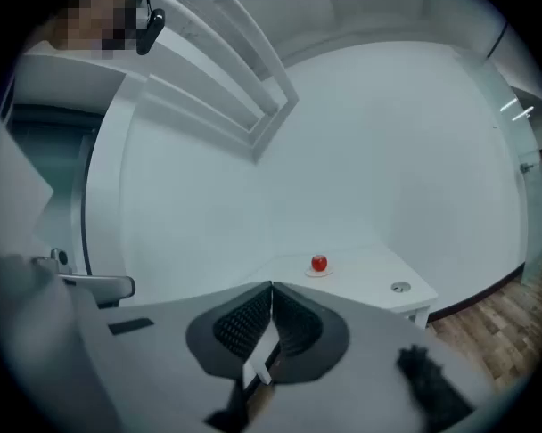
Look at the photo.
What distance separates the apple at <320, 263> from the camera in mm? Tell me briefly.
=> That's 631 millimetres.
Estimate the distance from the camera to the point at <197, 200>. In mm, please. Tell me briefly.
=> About 611 millimetres.
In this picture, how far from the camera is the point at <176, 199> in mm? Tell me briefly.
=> About 522 millimetres from the camera.
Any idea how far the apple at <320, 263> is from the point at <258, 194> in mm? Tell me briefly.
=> ~703 millimetres
